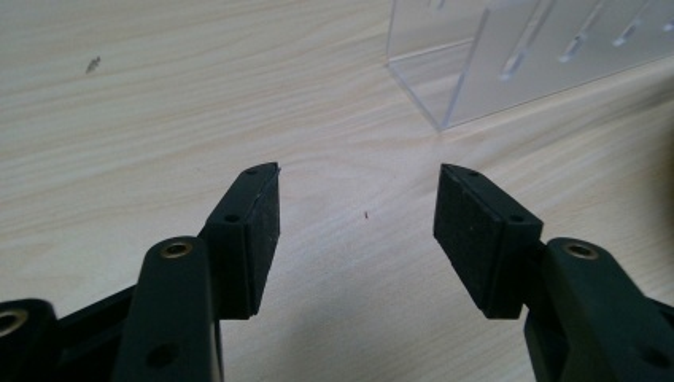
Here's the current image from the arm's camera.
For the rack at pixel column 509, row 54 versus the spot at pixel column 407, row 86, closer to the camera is the rack at pixel column 509, row 54.
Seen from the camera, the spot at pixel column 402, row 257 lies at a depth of 146 mm.
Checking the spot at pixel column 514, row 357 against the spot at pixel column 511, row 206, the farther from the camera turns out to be the spot at pixel column 514, row 357.
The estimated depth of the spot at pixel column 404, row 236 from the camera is 151 mm.
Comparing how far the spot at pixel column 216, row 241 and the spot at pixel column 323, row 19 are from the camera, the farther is the spot at pixel column 323, row 19.
